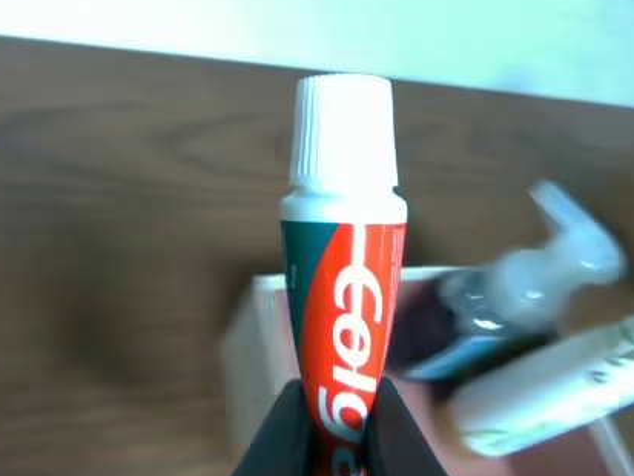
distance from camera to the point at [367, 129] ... 3.0in
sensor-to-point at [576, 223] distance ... 9.4in
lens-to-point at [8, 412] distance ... 10.1in
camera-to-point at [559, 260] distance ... 9.6in
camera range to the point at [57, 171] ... 13.4in
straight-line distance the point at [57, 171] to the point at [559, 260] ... 12.4in
